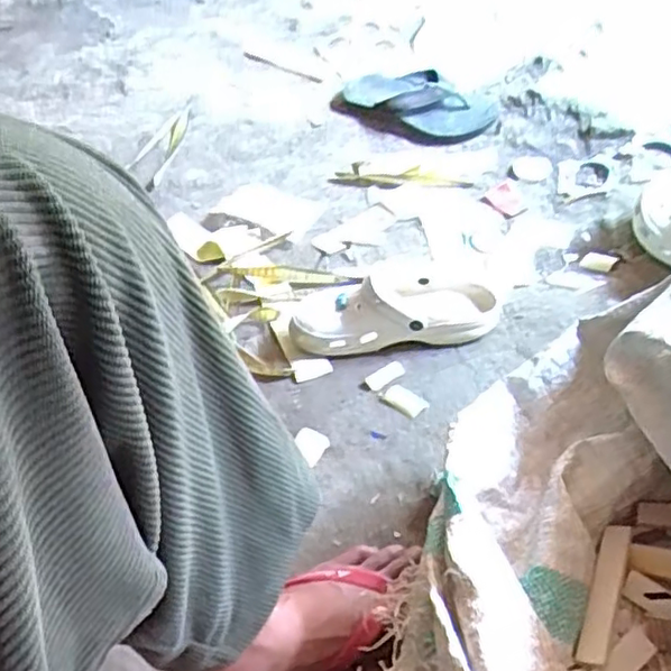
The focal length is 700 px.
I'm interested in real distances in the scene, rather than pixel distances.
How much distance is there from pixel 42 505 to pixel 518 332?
0.661 meters

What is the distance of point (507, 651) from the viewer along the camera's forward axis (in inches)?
15.45

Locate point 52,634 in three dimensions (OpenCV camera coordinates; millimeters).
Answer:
(-100, 105, 248)

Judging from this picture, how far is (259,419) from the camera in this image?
39.0 centimetres

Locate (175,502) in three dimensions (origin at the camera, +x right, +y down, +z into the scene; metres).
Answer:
(-0.072, 0.075, 0.318)

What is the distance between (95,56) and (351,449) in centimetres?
97.6

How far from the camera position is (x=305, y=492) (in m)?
0.460

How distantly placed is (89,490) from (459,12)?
1236mm

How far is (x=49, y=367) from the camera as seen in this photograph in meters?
0.213

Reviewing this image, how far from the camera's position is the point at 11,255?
7.75 inches

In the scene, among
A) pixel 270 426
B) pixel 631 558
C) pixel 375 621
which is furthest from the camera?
pixel 375 621

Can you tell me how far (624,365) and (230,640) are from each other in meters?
0.320

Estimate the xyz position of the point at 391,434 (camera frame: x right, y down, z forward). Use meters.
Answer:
(0.058, 0.104, 0.738)

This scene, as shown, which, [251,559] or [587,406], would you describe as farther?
[587,406]

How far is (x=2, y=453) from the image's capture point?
0.205 m

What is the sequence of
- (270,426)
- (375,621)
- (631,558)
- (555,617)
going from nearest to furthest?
1. (270,426)
2. (555,617)
3. (631,558)
4. (375,621)

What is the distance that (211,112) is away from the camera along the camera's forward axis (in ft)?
3.895

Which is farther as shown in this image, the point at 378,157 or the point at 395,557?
the point at 378,157

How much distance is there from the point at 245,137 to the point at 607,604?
0.898 metres

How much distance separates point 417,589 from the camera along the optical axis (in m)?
0.510

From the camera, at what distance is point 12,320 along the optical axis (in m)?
0.201

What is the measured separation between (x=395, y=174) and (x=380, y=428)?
45.7 centimetres
